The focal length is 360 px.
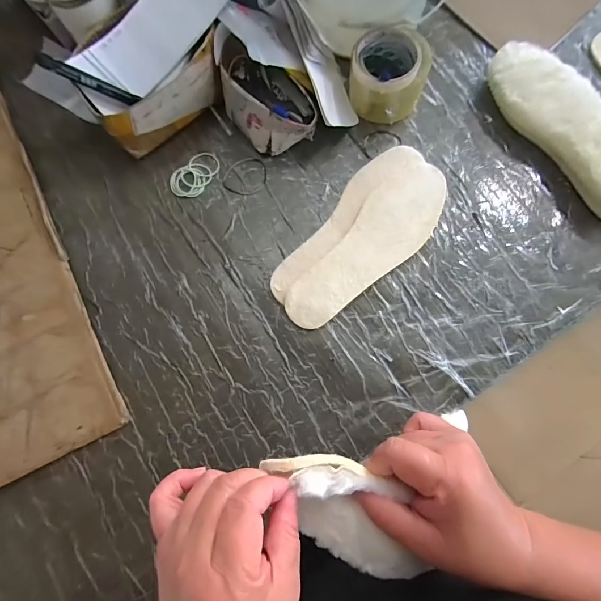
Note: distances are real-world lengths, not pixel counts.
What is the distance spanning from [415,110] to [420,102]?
0.049 feet

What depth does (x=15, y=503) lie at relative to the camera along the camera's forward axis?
43.9 cm

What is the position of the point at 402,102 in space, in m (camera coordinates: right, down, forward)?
(0.137, -0.265, 0.489)

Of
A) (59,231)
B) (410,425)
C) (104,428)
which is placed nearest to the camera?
(410,425)

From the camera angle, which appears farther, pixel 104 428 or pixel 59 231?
pixel 59 231

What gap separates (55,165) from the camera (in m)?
0.534

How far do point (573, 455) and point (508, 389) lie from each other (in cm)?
26.4

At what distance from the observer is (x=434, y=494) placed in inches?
8.62

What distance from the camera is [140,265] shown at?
0.501m

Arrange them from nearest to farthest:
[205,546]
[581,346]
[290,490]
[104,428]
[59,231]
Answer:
[205,546]
[290,490]
[104,428]
[59,231]
[581,346]

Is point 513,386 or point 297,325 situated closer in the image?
point 297,325

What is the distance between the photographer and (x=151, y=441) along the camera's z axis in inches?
17.71

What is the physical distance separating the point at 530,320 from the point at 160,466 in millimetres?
489

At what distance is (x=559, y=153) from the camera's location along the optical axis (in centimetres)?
47.1

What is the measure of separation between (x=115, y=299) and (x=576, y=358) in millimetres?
1369

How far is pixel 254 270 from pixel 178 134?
241 mm

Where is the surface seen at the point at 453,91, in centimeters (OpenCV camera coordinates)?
(22.3, -30.3, 53.0)

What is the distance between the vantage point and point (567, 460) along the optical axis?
1202mm

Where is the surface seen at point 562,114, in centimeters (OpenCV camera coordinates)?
(33.5, -23.8, 46.7)

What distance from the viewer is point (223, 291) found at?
0.489 metres

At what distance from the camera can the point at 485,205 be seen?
494 mm

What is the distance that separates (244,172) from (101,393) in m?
0.350

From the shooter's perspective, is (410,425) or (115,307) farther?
(115,307)
